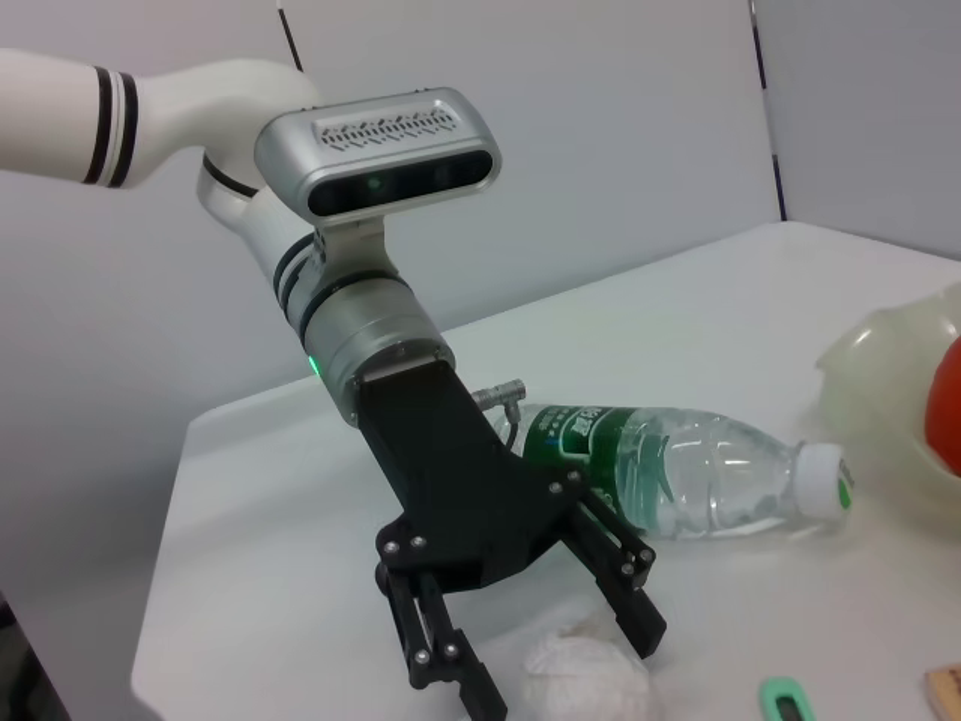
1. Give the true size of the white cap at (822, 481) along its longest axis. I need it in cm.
3.3 centimetres
